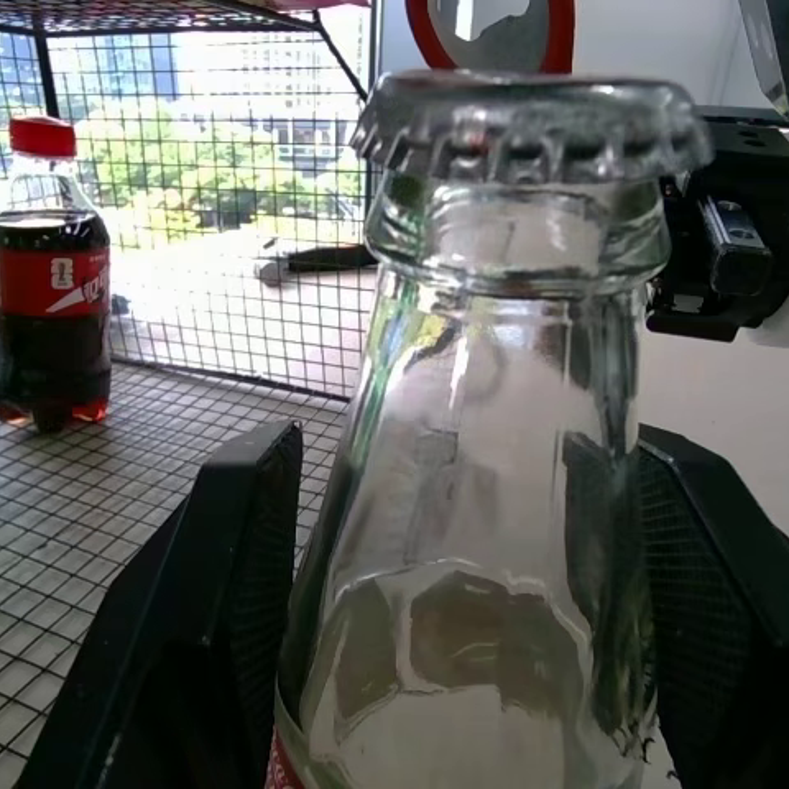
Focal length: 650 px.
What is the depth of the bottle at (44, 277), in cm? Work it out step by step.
Actual size ~ 15.8 cm
Edge pixels: (44, 117), (44, 431)
Apparent size = 431 - 117 = 314 px
Distance from the camera = focal length * actual size / apparent size = 650 * 15.8 / 314 = 32.7 cm
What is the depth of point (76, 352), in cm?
33.6
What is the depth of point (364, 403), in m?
0.081
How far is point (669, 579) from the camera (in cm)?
7.3
